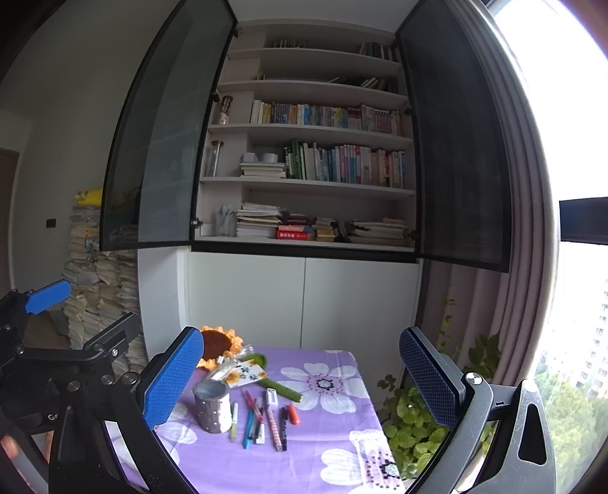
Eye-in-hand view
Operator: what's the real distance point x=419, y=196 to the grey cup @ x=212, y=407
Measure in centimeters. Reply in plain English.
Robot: The real-world distance between point x=419, y=196 and the grey cup @ x=212, y=407 is approximately 107.6 centimetres.
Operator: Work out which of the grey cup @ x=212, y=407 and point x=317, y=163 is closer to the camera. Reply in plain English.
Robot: Comparing the grey cup @ x=212, y=407 and point x=317, y=163, the smaller distance from the camera belongs to the grey cup @ x=212, y=407.
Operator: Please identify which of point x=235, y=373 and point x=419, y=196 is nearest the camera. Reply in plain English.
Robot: Of point x=235, y=373 and point x=419, y=196, the lower depth value goes to point x=235, y=373.
